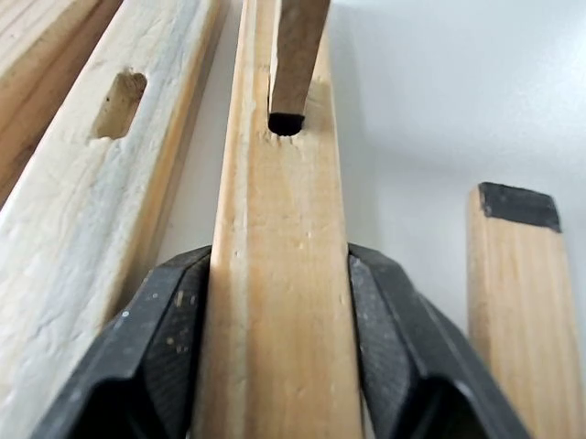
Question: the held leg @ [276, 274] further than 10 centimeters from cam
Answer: No.

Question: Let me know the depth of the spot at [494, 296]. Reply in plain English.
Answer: Looking through the camera, the spot at [494, 296] is about 8.6 centimeters away.

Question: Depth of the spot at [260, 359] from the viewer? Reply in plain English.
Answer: Along the camera's viewing axis, the spot at [260, 359] is 6.8 centimeters out.

